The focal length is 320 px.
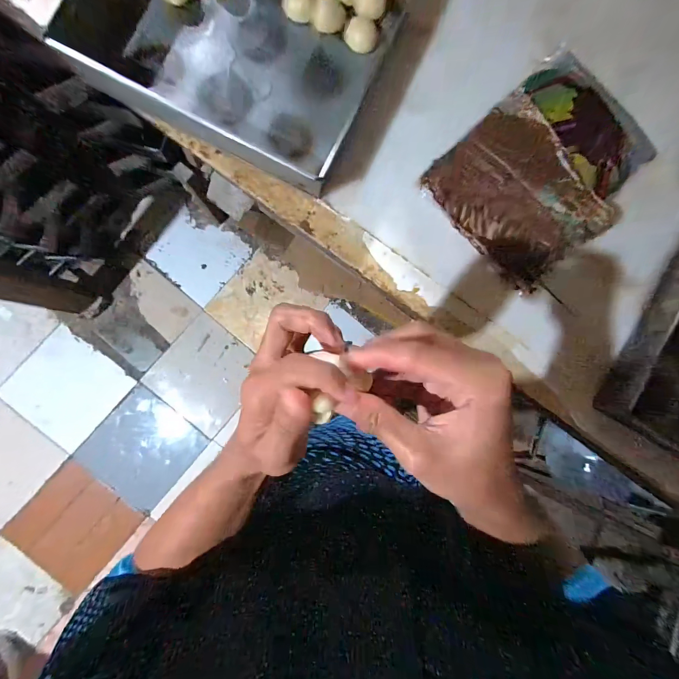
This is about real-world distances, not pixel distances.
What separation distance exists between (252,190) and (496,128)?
0.408 meters

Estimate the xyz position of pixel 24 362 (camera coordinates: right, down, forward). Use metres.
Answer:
(-1.342, 0.098, 1.350)

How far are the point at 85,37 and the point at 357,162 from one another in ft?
1.355

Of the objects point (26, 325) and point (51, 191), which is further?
point (26, 325)

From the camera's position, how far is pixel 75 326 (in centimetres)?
138.7

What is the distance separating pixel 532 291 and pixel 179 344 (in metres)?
1.370

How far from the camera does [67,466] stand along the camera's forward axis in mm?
1424

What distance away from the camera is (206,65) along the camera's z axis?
52.3 cm

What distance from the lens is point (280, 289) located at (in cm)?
142.3

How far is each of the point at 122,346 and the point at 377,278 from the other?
127.7 centimetres

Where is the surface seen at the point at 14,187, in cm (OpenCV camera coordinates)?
(-101.6, -47.6, 99.2)

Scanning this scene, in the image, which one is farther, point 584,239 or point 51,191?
point 51,191

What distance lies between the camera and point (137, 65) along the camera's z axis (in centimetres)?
49.3

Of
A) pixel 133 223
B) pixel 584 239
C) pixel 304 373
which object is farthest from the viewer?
pixel 133 223

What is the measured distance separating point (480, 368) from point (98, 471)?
1.694 m

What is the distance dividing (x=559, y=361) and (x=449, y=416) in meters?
0.586

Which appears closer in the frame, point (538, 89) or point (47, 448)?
point (538, 89)

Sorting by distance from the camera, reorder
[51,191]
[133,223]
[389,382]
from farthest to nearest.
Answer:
1. [133,223]
2. [51,191]
3. [389,382]

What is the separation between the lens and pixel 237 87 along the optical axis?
52.9cm

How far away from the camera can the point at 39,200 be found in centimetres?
106.6

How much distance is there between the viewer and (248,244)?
1.410m

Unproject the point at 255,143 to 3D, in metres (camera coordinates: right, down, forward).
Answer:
(-0.139, -0.323, 0.522)

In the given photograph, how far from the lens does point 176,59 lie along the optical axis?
0.513m
